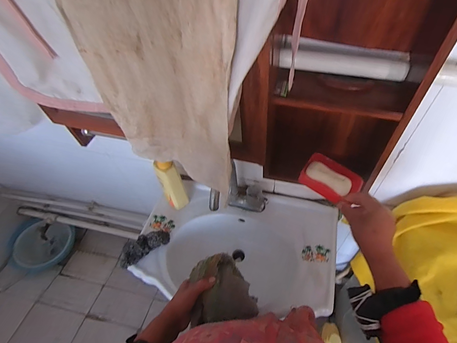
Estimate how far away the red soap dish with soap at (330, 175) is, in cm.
52.6
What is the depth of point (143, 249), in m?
0.753
